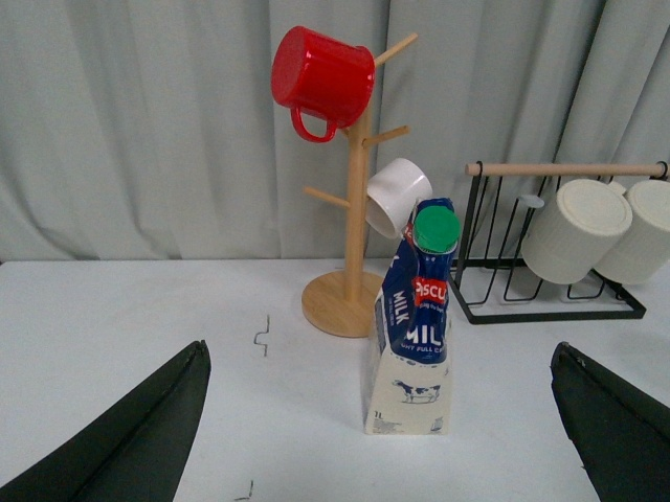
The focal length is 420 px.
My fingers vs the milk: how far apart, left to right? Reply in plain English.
47 millimeters to the right, roughly.
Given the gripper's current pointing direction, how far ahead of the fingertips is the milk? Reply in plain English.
About 149 millimeters along the axis.
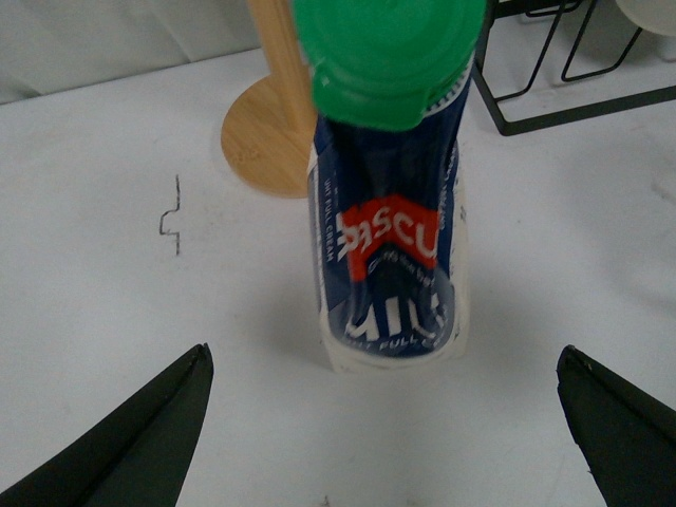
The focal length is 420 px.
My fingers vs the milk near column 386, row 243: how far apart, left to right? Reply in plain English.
2 millimeters to the right, roughly.
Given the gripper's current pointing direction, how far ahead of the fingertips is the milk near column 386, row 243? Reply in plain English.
About 8 millimeters along the axis.
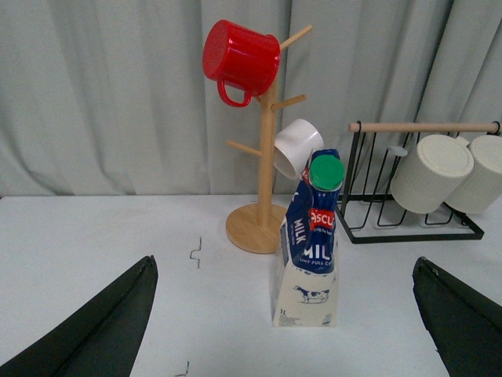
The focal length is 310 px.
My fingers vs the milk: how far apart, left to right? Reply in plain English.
46 millimeters to the right, roughly.
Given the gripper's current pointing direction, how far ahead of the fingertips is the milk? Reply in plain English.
About 150 millimeters along the axis.
